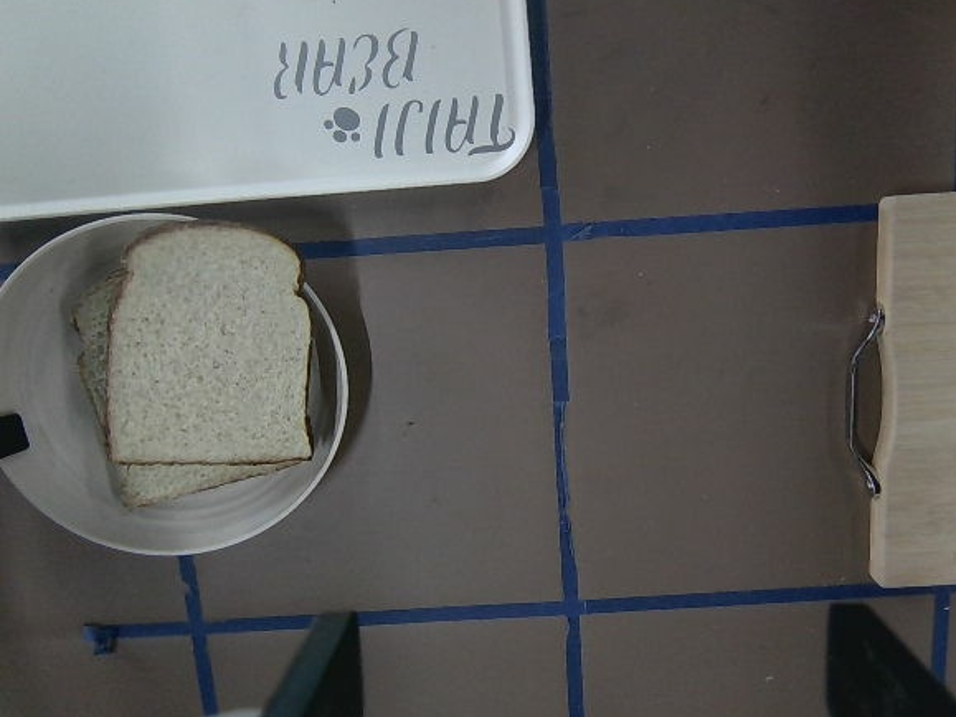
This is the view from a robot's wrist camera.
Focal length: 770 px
Prompt: Which way, and how far, should the hand shift sideways to be centered on the plate at (63, 471)? [centimeters] Tell me briefly.
Response: Approximately 29.4 cm to the left.

Prompt: Compute the distance along the gripper's forward axis from the finger tips to the plate at (63, 471). [centimeters] Tell me briefly.
Response: 29.5 cm.

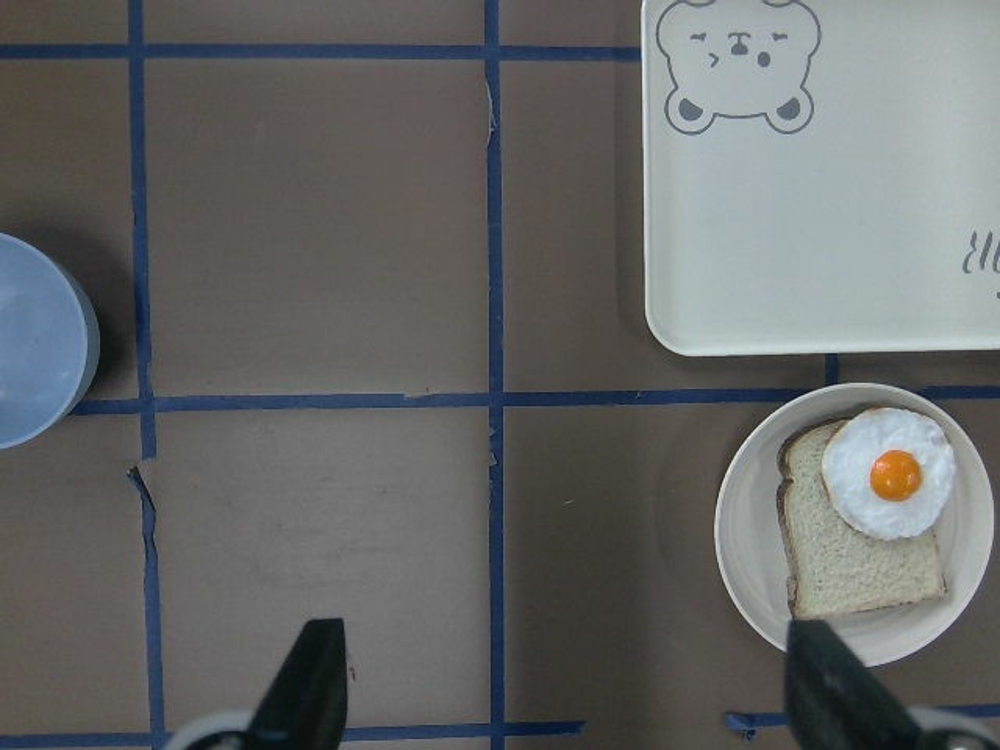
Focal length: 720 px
Prompt: Which way, and how far, should the hand shift sideways to be centered on the plate at (883, 636)? [centimeters] Tell me briefly.
Response: Approximately 25.2 cm to the right.

Prompt: Compute the distance along the gripper's forward axis from the finger tips to the plate at (883, 636). [centimeters] Tell me briefly.
Response: 33.4 cm.

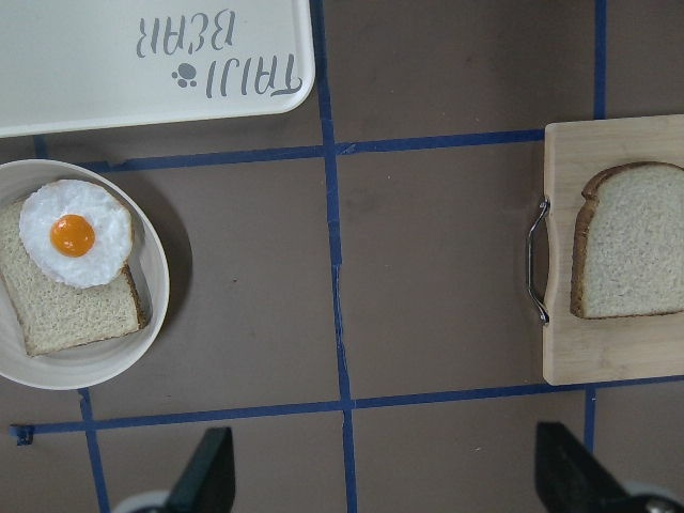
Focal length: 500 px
Prompt: Which way, and how far, should the hand shift sideways to be centered on the plate at (87, 366)? [centimeters] Tell me briefly.
Response: Approximately 24.1 cm to the left.

Prompt: Compute the distance along the gripper's forward axis from the finger tips to the plate at (87, 366). [centimeters] Tell me briefly.
Response: 27.4 cm.

